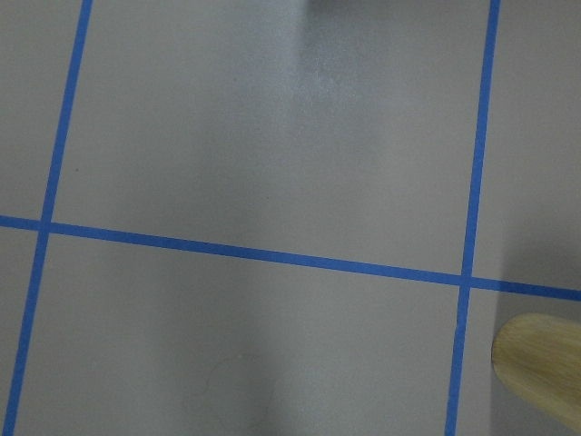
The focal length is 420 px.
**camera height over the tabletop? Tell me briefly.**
The lens's height over the tabletop is 396 millimeters.

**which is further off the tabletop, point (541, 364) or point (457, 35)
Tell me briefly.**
The one that's higher is point (541, 364).

